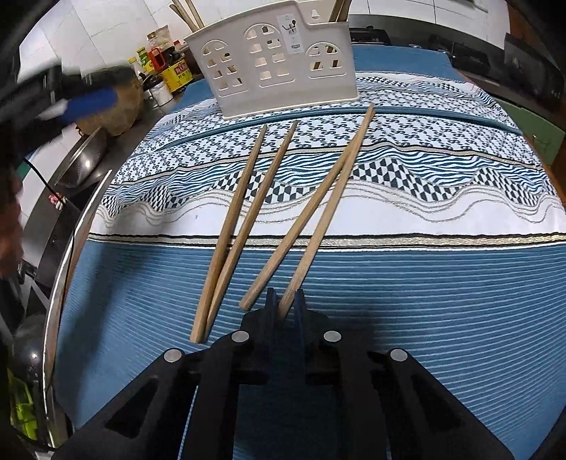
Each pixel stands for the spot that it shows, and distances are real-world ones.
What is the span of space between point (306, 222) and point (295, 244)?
0.059 feet

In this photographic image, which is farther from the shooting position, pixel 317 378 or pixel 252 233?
pixel 252 233

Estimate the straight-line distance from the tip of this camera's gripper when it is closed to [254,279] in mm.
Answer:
27

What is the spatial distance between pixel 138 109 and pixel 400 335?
0.84 meters

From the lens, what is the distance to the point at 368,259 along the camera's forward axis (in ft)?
0.43

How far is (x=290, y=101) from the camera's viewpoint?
0.23 m

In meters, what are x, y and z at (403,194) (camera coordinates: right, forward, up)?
(0.090, 0.143, 0.034)

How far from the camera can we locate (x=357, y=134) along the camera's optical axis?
184mm

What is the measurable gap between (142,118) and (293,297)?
82.4cm

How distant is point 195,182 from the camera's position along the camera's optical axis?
0.22m

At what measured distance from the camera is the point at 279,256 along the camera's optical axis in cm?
14.2

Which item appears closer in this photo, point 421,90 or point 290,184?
point 290,184

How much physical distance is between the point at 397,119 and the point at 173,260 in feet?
0.88

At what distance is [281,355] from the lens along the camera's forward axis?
0.12 m

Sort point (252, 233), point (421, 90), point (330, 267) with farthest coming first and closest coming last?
point (421, 90) → point (252, 233) → point (330, 267)

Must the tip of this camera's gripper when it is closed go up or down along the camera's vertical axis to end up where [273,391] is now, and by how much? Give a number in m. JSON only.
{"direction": "down", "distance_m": 0.051}

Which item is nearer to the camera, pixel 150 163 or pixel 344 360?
pixel 344 360

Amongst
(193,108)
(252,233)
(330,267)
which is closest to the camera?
(330,267)

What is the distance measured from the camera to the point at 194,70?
66.3 cm

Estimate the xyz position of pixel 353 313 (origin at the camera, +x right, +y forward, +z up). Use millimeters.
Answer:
(41, 117, -42)

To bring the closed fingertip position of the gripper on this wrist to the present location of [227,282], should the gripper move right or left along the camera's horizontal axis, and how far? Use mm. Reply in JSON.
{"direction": "left", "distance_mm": 39}

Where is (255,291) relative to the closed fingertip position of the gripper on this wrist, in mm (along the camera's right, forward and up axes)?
(-18, 5, 5)

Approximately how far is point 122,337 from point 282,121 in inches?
11.36

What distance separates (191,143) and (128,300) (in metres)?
0.22

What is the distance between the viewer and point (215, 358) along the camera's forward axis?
6.4 centimetres

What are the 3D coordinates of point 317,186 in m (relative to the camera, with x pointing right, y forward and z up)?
(0.028, 0.169, 0.043)

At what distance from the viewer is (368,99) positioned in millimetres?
215
